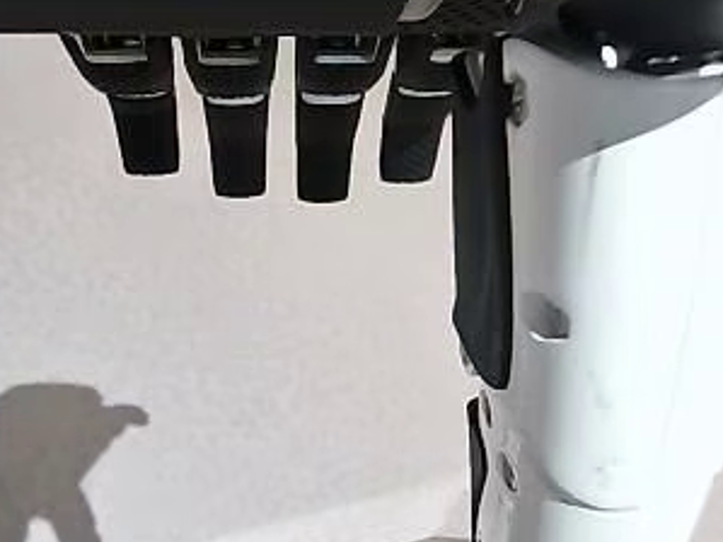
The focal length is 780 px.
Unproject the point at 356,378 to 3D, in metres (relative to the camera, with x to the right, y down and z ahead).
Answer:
(-0.007, 0.101, 0.735)

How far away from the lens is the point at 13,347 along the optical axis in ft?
2.00

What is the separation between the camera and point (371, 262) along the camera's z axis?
0.80m

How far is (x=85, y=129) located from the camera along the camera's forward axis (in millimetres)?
723

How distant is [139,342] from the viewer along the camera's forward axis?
0.66m

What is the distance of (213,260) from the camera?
2.371 feet

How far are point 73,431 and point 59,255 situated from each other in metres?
0.15

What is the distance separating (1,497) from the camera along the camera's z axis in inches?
22.07

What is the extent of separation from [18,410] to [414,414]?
352mm

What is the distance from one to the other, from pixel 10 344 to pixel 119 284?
0.10 meters

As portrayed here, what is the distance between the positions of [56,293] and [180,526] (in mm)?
217

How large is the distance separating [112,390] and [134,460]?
0.06 m

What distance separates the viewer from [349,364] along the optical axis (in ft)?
2.42

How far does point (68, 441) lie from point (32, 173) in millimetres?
246

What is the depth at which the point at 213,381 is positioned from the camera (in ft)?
2.21

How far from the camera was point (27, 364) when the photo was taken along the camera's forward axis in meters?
0.61

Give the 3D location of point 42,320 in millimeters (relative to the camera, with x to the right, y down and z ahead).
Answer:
(-266, 42, 627)

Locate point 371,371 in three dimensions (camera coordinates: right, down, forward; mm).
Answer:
(7, 95, 744)
